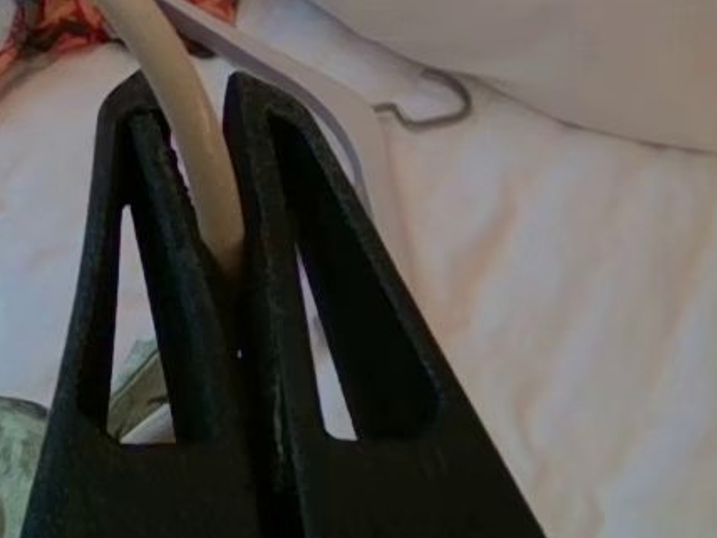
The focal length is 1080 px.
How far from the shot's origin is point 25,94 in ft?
2.610

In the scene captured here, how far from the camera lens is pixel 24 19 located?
798 mm

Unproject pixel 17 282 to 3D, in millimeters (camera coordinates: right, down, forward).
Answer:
(-226, 11, 694)

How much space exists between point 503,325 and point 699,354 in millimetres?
134

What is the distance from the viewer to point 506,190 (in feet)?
2.811

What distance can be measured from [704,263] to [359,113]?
0.896 feet

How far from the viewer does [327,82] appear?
869 millimetres

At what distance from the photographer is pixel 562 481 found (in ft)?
2.329

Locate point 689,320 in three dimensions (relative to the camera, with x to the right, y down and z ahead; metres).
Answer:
(0.223, 0.033, 0.819)

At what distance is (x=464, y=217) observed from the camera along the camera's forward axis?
0.829 m

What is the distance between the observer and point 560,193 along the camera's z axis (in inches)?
34.16

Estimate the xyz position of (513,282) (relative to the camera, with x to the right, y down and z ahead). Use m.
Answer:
(0.104, 0.008, 0.801)

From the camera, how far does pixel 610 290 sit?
2.685 feet

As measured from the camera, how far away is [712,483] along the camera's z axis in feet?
2.423
